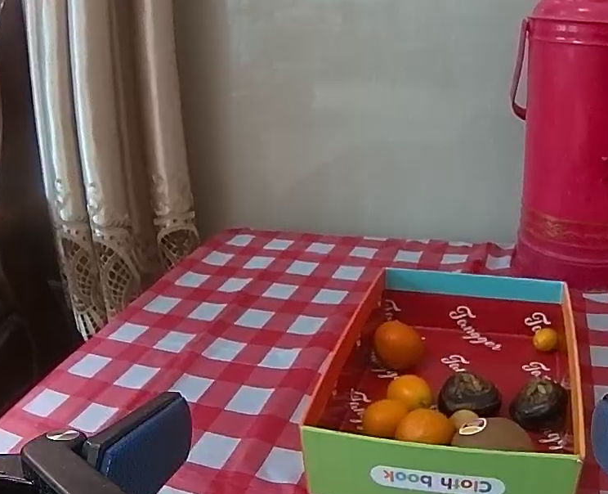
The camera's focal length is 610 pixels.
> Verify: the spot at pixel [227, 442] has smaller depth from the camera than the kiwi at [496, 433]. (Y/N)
N
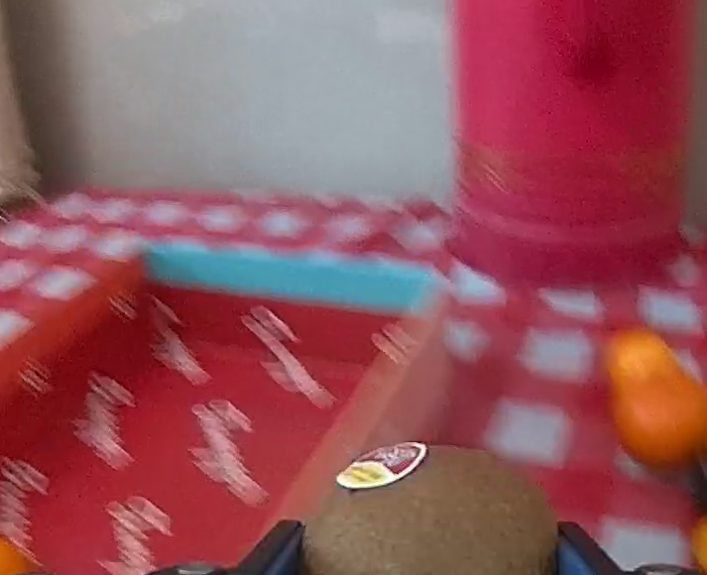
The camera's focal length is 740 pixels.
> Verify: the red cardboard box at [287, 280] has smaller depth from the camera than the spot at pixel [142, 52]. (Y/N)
Y
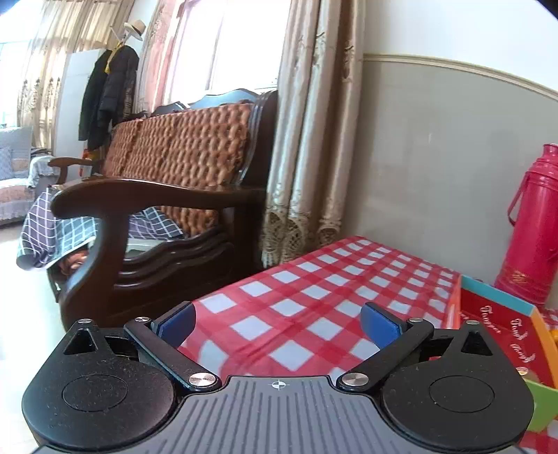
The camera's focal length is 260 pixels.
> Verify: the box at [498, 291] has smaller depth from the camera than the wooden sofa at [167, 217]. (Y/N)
Y
